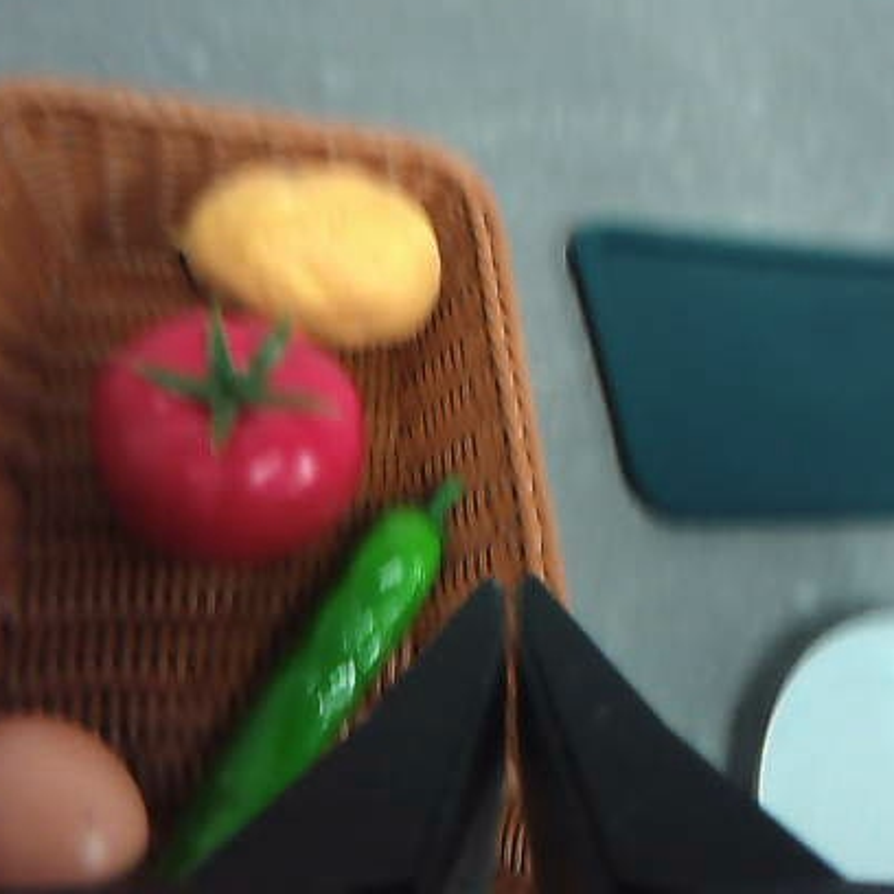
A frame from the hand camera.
1. In the wrist cam view, is the brown egg at <40, 803> up or down from where the gripper points, and by how much? (Unit: inches) Answer in a sentence.
That's 4.6 inches down, gripper frame.
2. How should I move — left/right, up/down — so the gripper aims at the green pepper at <327, 667>? (Unit: inches) Answer in a sentence.
Move the gripper 2.2 inches left and 4.7 inches down.
3. State the lateral offset of the brown egg at <40, 803> with respect to the gripper tips. (Unit: inches) Tell me briefly.
4.7 inches left.
